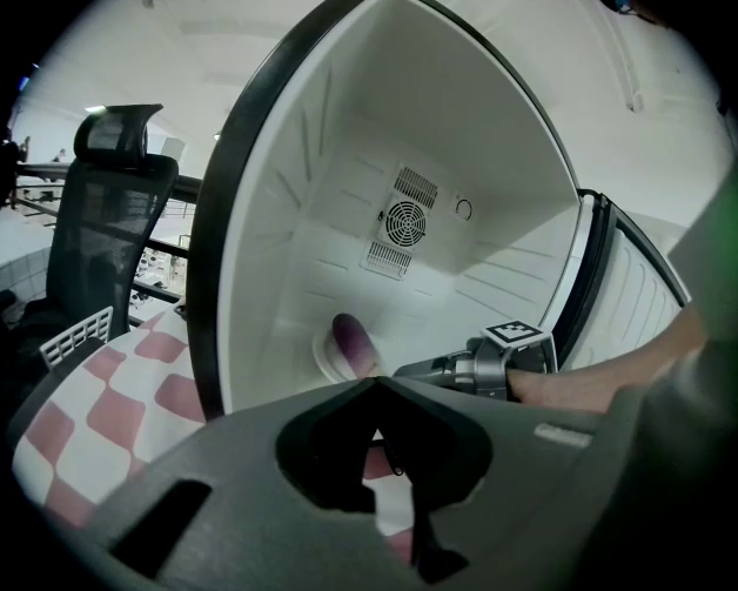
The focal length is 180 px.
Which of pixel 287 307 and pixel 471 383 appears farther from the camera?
pixel 287 307

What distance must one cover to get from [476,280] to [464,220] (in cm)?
13.6

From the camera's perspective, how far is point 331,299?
33.0 centimetres

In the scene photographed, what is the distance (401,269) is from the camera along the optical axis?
351 millimetres

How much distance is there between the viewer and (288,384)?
207mm

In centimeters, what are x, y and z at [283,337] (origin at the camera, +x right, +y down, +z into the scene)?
(-14.6, 7.3, 28.4)

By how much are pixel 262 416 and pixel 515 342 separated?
0.724ft

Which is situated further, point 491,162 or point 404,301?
point 404,301

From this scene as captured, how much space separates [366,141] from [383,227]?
15.3cm

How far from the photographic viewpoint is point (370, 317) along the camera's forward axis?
37.0 cm

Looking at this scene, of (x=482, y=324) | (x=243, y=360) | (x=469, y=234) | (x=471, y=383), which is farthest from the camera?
(x=469, y=234)

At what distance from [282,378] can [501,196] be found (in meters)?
0.489

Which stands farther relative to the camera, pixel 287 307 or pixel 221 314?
pixel 287 307

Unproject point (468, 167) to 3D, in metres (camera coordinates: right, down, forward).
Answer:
(0.171, -0.222, 0.243)

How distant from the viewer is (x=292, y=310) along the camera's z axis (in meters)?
0.312

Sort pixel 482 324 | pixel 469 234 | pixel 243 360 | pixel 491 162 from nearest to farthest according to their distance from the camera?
pixel 243 360 → pixel 491 162 → pixel 482 324 → pixel 469 234

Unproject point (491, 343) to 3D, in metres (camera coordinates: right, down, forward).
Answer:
(0.135, 0.053, 0.170)

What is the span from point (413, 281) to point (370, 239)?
0.425 feet

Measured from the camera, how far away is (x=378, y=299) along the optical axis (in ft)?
1.185

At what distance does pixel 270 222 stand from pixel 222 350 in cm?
9.6

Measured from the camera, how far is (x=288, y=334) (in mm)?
297

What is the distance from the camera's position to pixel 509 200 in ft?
0.873

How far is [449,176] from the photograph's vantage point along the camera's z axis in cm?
29.4
